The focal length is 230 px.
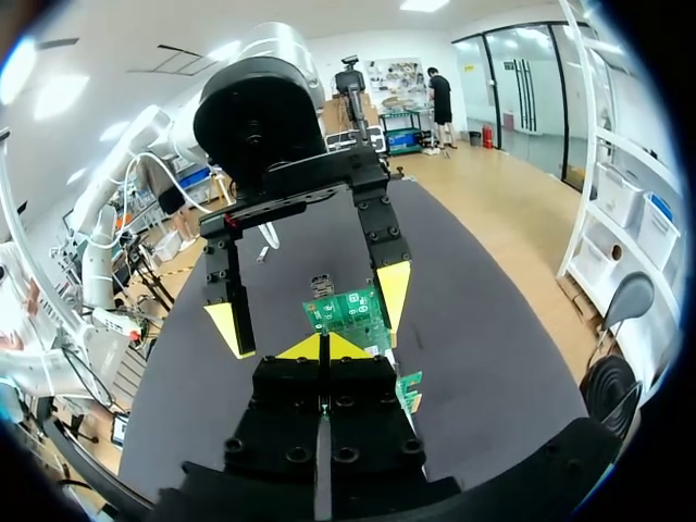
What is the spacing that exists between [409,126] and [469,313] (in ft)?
13.259

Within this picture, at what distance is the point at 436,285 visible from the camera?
32.8 cm

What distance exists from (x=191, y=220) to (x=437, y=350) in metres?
3.730

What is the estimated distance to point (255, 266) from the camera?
49.3cm

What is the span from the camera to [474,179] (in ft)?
7.128

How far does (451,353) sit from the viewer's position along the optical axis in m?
0.234

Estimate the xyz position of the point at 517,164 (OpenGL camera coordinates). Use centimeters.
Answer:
(263.9, 129.0, -233.5)

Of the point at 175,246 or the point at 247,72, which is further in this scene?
the point at 175,246

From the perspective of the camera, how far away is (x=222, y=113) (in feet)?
0.293

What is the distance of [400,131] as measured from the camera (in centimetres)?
329.9

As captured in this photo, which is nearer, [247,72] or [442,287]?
[247,72]

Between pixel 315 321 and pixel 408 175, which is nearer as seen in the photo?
pixel 315 321

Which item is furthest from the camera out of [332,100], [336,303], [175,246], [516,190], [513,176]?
[332,100]

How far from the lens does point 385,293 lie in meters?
0.122

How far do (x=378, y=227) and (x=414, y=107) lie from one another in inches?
167.86

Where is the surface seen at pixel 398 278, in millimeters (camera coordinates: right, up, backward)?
(35, -14, -121)

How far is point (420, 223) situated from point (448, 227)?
0.211 feet

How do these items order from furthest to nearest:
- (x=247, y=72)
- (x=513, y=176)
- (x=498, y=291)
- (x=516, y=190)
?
(x=513, y=176)
(x=516, y=190)
(x=498, y=291)
(x=247, y=72)

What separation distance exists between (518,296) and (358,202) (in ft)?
0.991

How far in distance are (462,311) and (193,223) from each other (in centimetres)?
369.2

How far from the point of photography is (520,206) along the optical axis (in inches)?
62.87

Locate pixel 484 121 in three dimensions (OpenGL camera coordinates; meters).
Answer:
(2.779, 2.458, -3.030)

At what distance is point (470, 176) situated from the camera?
2.267 m
